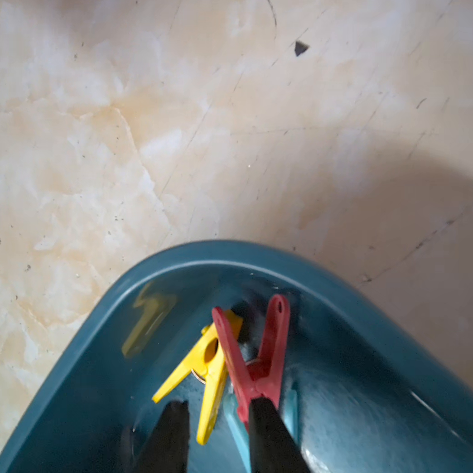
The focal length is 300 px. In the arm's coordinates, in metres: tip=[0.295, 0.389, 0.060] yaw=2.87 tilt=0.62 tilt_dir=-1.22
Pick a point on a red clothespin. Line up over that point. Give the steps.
Red clothespin: pixel (255, 378)
Going straight down, the gripper lands at: (234, 400)
Offset right in the image ≈ 0.007 m
Offset up in the image ≈ 0.008 m
Image right, in the arm's axes = (cos(yaw), sin(yaw)) = (cos(2.87), sin(2.87)) = (-0.963, 0.268)
Image up, in the arm's axes = (-sin(yaw), cos(yaw)) = (-0.268, -0.963)
Move = offset right × image right + offset up × image up = 0.007 × (-0.963, 0.268) + 0.008 × (-0.268, -0.963) = (-0.009, -0.006) m
Target = tip + move = (0.295, 0.389) + (-0.009, -0.006) = (0.286, 0.383) m
Length of the move = √((-0.009)² + (-0.006)²) = 0.011 m
Lined up already (within 0.02 m)? 0.011 < 0.02, so yes
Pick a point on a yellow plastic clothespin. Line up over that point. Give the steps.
Yellow plastic clothespin: pixel (204, 359)
Going straight down, the gripper lands at: (234, 400)
Offset right in the image ≈ -0.018 m
Offset up in the image ≈ 0.008 m
Image right, in the arm's axes = (cos(yaw), sin(yaw)) = (cos(2.87), sin(2.87)) = (-0.963, 0.268)
Image up, in the arm's axes = (-sin(yaw), cos(yaw)) = (-0.268, -0.963)
Move = offset right × image right + offset up × image up = -0.018 × (-0.963, 0.268) + 0.008 × (-0.268, -0.963) = (0.015, -0.013) m
Target = tip + move = (0.295, 0.389) + (0.015, -0.013) = (0.310, 0.376) m
Length of the move = √(0.015² + (-0.013)²) = 0.01985 m
Lined up already (within 0.02 m)? 0.01985 < 0.02, so yes
